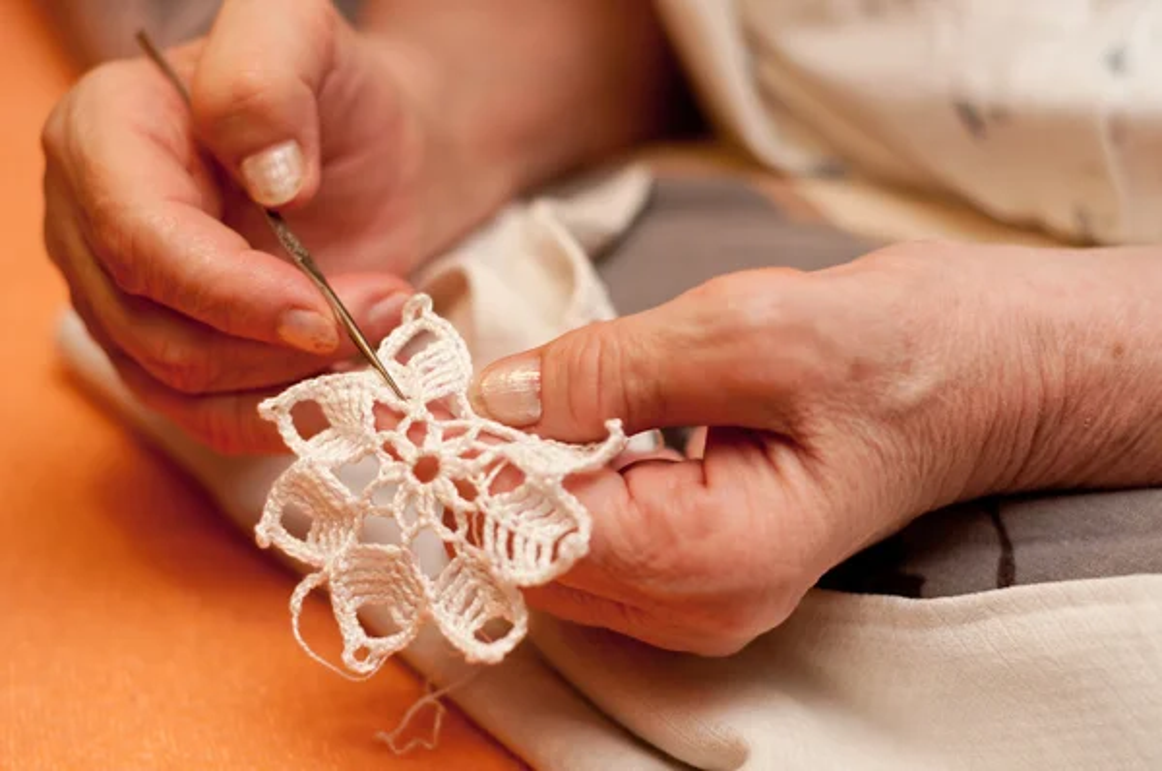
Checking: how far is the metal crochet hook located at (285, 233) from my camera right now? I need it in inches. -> 13.9 in.
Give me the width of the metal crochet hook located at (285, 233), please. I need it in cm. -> 0.3 cm.
